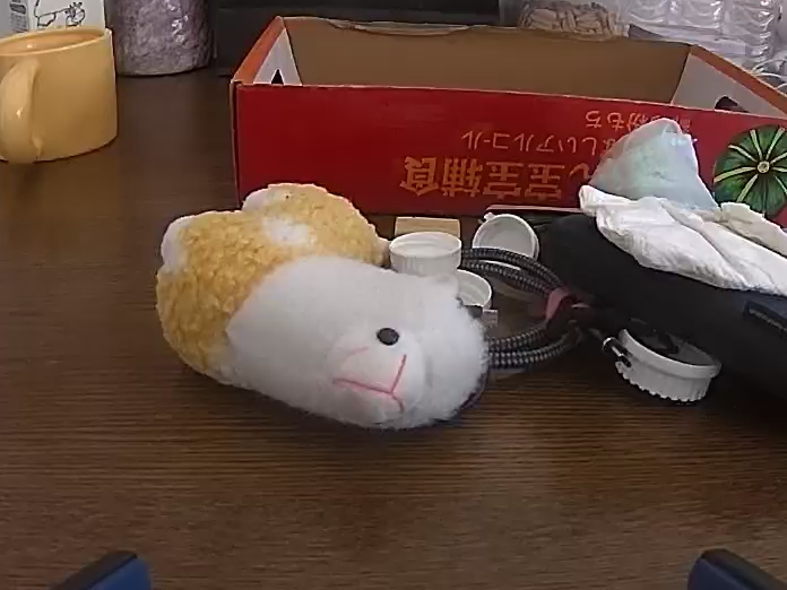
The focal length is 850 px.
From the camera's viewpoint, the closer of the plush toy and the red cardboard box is the plush toy.
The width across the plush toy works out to 11.4cm.
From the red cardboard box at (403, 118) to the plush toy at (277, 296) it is 18.3cm.
